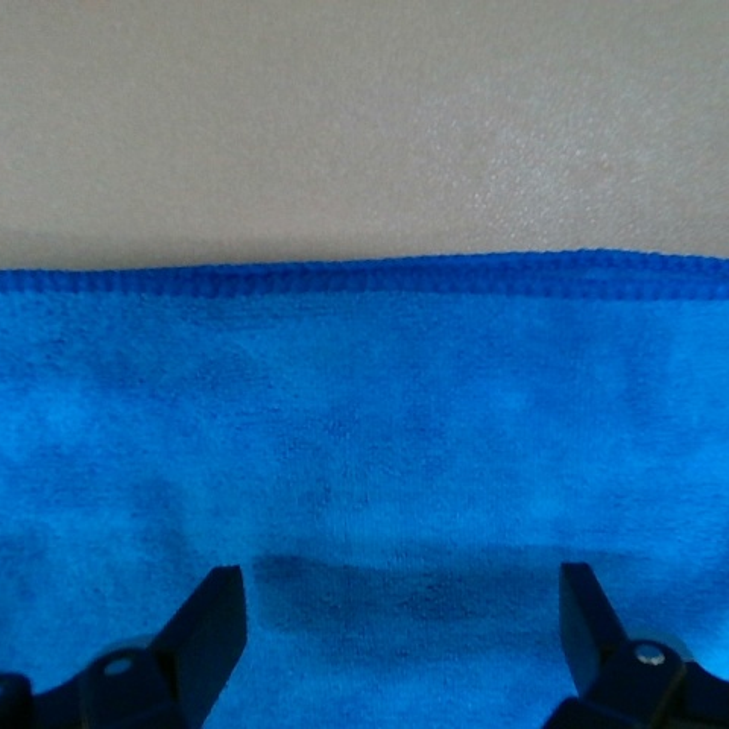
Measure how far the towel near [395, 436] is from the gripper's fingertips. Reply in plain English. roughly 0.046 metres
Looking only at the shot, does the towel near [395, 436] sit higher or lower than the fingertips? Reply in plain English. The towel near [395, 436] is higher in the shot.
